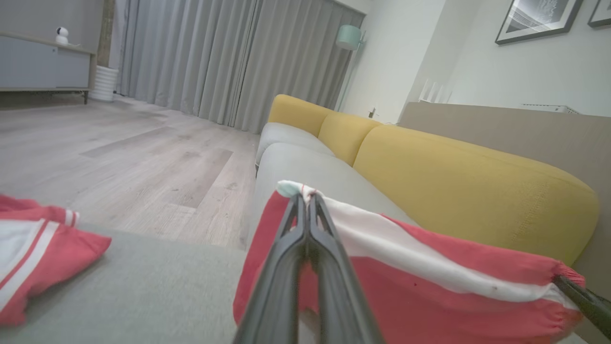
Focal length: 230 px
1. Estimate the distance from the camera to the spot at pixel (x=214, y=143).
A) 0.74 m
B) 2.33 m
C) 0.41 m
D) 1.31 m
B) 2.33 m
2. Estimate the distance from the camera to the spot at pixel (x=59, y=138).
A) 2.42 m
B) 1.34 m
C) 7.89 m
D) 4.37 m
B) 1.34 m
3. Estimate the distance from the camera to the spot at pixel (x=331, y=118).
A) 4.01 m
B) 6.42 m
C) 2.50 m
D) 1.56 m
C) 2.50 m
